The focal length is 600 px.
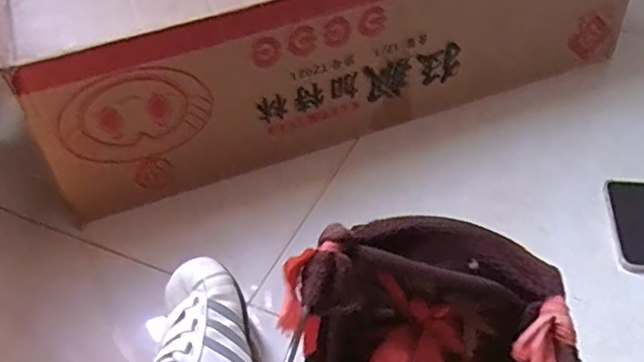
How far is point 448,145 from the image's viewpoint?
0.93 metres

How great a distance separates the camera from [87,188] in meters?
0.88

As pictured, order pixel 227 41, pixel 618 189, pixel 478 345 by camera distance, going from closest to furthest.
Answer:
pixel 478 345, pixel 227 41, pixel 618 189

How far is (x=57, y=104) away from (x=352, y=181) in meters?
0.42

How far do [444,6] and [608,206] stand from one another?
0.35 meters

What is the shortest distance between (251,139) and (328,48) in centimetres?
17.4

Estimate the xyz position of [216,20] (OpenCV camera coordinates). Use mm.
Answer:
(-132, -201, 741)

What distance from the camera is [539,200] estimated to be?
2.738 feet

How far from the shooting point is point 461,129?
950 millimetres

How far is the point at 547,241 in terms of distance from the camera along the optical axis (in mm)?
783

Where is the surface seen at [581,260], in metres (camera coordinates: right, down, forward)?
(0.320, 0.098, 0.756)

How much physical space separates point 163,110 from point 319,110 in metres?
0.23

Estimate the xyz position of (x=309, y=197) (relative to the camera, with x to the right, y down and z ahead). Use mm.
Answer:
(-18, 24, 878)

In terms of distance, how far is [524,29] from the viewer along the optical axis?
95.1 cm

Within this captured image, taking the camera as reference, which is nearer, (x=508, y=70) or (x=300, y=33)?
(x=300, y=33)

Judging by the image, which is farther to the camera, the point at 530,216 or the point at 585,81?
the point at 585,81

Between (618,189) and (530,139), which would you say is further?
(530,139)

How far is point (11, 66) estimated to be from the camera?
0.68m

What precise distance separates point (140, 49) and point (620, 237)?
65.0 centimetres

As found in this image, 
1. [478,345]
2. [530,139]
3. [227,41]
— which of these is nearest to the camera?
[478,345]

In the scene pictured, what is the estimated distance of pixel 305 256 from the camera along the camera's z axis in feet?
1.63

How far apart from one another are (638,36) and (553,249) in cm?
53.2

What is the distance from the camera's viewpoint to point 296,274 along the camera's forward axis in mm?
489
